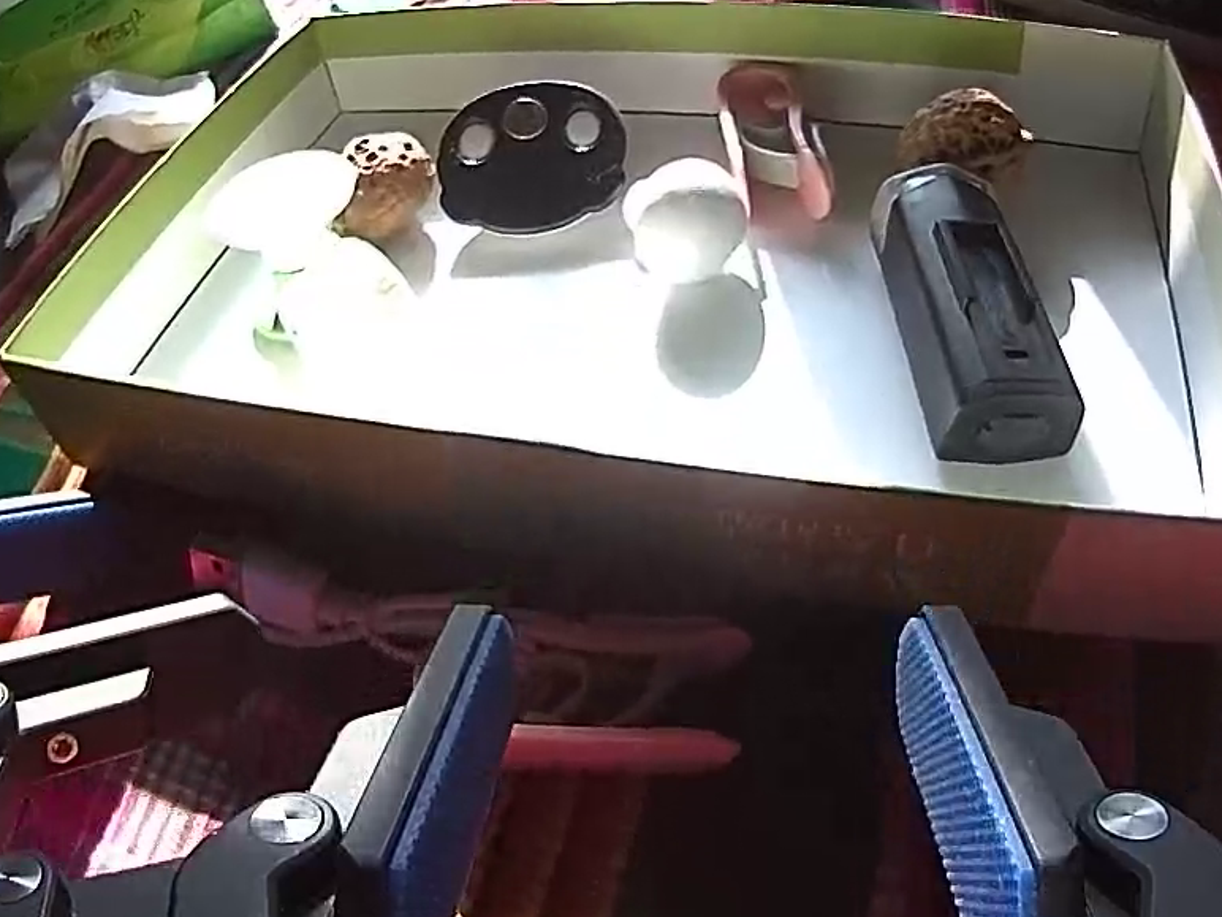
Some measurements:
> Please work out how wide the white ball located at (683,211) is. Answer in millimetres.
Probably around 25 mm.
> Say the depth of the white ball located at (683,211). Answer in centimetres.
Somewhere near 20.2 cm.
